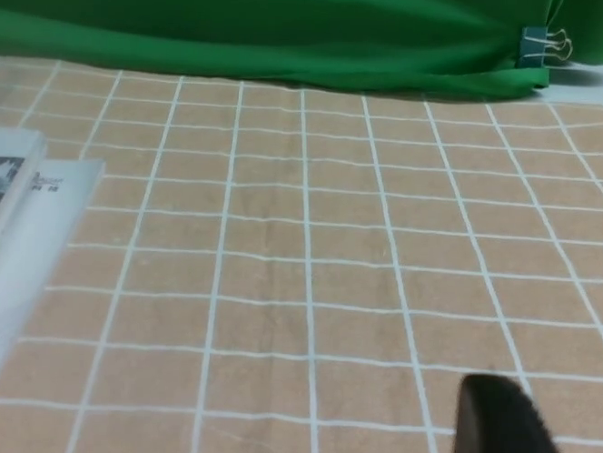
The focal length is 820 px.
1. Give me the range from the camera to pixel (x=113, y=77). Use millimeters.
620 millimeters
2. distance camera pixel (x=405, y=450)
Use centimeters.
34.0 centimeters
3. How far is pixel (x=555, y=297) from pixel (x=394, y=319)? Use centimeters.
9.2 centimeters
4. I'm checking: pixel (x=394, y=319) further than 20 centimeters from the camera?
Yes
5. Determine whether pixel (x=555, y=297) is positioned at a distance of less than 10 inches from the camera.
No
